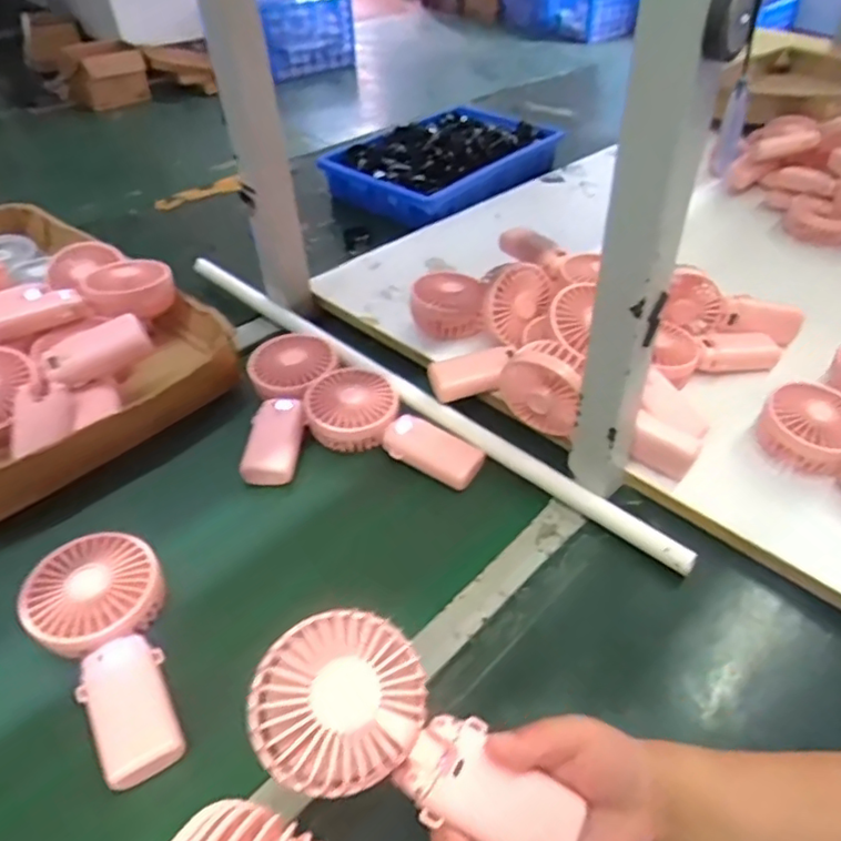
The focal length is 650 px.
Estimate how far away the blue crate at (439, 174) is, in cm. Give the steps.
Edges: (350, 205), (550, 128)
Physical span ~ 34.3 cm
Apparent span = sqrt((550 - 350)**2 + (205 - 128)**2) = 214 px
Depth = focal length * physical span / apparent span = 650 * 34.3 / 214 = 104.2 cm
